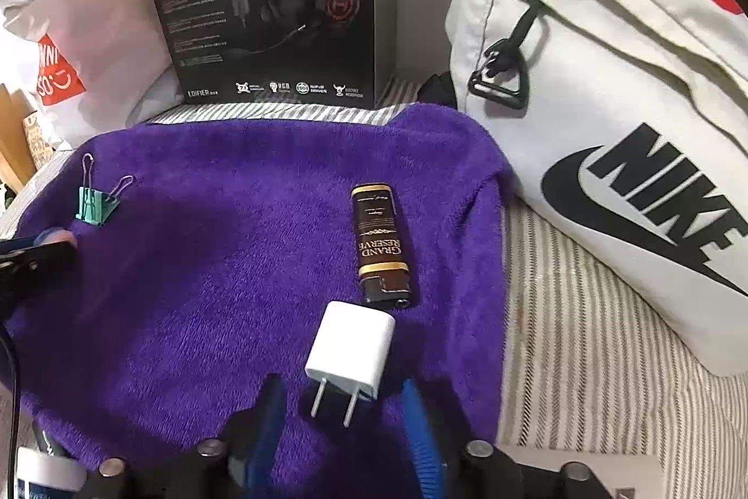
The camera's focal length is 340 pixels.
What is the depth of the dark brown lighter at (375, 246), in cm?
17.0
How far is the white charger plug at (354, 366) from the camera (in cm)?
12.2
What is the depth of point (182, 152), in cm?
21.4
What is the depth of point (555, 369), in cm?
14.0
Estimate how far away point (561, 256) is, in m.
0.174
